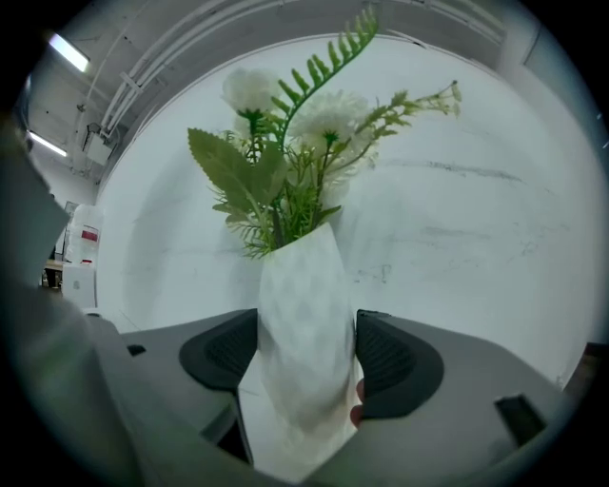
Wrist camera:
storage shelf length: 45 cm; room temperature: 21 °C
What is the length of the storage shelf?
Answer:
The storage shelf is 45 cm long.
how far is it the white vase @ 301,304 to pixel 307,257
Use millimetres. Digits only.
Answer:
28
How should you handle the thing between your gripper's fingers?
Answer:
Hold it gently but securely and keep it upright, so that it doesn't slip and nothing falls out of the top.
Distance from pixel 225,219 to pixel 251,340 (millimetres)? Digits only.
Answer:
180
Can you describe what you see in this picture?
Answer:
A gripper with black finger pads holds a textured white vase of white flowers and green leaves in front of a large white surface, with ceiling lights and pipes at the upper left.
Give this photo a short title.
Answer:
Gripper Holding a Vase of Flowers
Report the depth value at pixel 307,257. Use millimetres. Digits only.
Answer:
88
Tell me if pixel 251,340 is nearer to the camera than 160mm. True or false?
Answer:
True.
